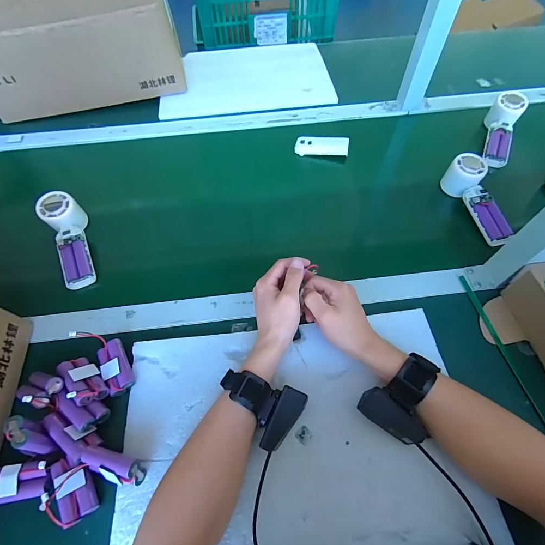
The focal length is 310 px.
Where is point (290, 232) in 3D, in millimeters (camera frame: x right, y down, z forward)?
(39, -86, 675)

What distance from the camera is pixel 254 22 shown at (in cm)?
101.2

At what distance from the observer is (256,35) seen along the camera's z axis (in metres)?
1.035

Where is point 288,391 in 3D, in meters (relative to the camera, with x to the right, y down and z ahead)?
(0.018, 0.137, 0.346)

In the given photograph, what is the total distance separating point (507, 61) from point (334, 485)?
4.283 ft

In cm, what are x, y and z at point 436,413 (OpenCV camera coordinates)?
(18.0, 15.5, 33.1)

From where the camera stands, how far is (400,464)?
0.336 m

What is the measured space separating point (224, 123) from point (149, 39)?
20.3cm

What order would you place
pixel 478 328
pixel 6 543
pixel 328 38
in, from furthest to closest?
pixel 328 38 > pixel 478 328 > pixel 6 543

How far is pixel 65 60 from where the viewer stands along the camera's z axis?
2.025ft

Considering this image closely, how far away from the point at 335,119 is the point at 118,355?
0.630 metres

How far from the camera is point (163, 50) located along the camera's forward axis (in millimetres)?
638

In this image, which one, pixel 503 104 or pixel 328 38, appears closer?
pixel 503 104

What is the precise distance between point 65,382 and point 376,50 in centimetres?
97.3

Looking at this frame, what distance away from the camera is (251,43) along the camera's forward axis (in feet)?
3.452

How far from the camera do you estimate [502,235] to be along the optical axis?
0.486 metres

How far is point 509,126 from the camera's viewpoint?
0.597m

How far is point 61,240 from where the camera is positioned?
0.493m

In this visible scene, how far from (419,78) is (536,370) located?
57.2 cm

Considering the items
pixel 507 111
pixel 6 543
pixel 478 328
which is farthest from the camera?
pixel 507 111

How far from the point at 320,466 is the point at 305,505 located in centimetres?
3.9

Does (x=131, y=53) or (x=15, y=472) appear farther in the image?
(x=131, y=53)
